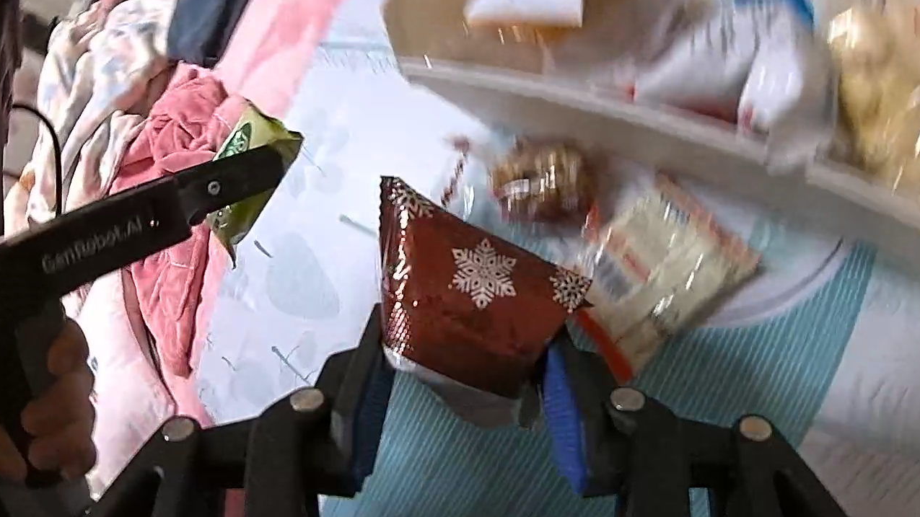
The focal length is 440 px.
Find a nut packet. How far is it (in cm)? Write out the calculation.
Position in the image: (540, 184)
Opposite edges: (487, 179), (597, 185)
Size in the image = sqrt((597 - 487)^2 + (185 - 179)^2) = 110 px
True size: about 5.6 cm
Depth = focal length * true size / size in the image = 440 * 5.6 / 110 = 22.4 cm
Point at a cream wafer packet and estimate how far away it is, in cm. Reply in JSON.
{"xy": [666, 275], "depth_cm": 18.8}
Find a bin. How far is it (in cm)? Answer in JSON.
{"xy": [608, 109], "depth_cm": 15.1}
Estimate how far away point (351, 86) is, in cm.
33.6
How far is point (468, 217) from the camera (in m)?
0.26
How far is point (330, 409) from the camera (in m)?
0.07
